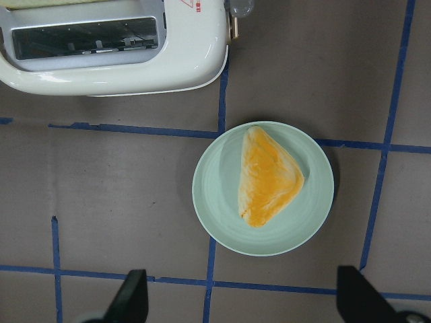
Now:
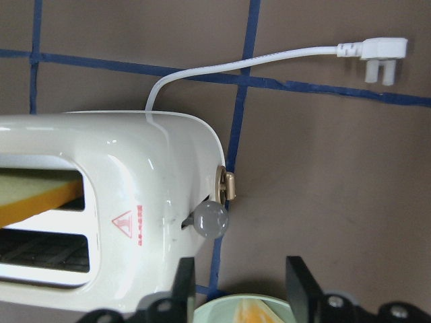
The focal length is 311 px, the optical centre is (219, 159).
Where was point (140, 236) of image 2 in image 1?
[198, 4]
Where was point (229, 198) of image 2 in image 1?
[234, 36]
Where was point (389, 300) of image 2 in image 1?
[353, 117]
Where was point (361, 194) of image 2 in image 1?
[328, 36]
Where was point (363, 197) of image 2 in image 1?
[329, 38]
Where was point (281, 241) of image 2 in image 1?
[271, 83]
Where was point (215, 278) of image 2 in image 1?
[223, 123]
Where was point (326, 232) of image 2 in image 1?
[305, 70]
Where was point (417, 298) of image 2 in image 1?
[372, 112]
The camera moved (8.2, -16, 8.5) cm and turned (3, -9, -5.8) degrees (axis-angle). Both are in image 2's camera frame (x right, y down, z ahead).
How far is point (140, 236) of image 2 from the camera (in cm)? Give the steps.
Same point in image 1: (198, 4)
Lens distortion: small
Without the rotation = (198, 4) rotated by (-3, 9, 5.8) degrees = (262, 24)
Parallax in y = 24 - 236 = -212 px
Pixels from centre = 24 - 159 = -135 px
Depth = (focal length × move down - pixels from centre × move ahead) / parallax = (311 × (-16) - (-135) × 8.5) / (-212) = (-4976 - (-1147.5)) / (-212) = -3828.5 / (-212) = 18.1 cm
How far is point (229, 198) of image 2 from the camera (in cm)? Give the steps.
Same point in image 1: (234, 36)
Lens distortion: small
Without the rotation = (234, 36) rotated by (-3, 9, 5.8) degrees = (295, 56)
Parallax in y = 56 - 198 = -142 px
Pixels from centre = 56 - 159 = -103 px
Depth = (focal length × move down - pixels from centre × move ahead) / parallax = (311 × (-16) - (-103) × 8.5) / (-142) = (-4976 - (-875.5)) / (-142) = -4100.5 / (-142) = 28.9 cm
